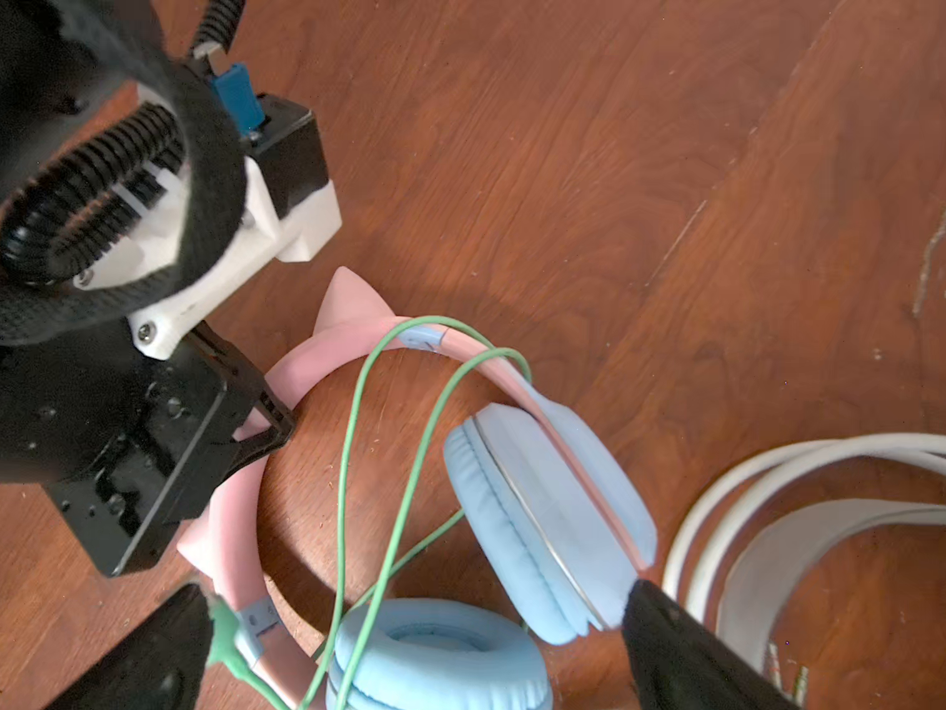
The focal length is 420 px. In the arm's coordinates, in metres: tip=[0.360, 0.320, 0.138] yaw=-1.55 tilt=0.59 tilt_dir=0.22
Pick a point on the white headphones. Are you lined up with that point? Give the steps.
White headphones: at (813, 519)
Going straight down, the gripper lands at: (442, 496)
Offset right in the picture: about 0.158 m
Offset up in the picture: about -0.001 m
Picture right, in the arm's axes = (cos(yaw), sin(yaw)) = (cos(-1.55), sin(-1.55)) = (0.021, -1.000)
Picture up, in the arm's axes = (-sin(yaw), cos(yaw)) = (1.000, 0.021)
Move = offset right * picture right + offset up * picture up = 0.158 * (0.021, -1.000) + (-0.001) * (1.000, 0.021) = (0.002, -0.158) m
Goal = tip + move = (0.360, 0.320) + (0.002, -0.158) = (0.362, 0.162) m
Distance to move = sqrt(0.002^2 + (-0.158)^2) = 0.158 m
Lined up (within 0.02 m)? 0.158 >= 0.02, so no
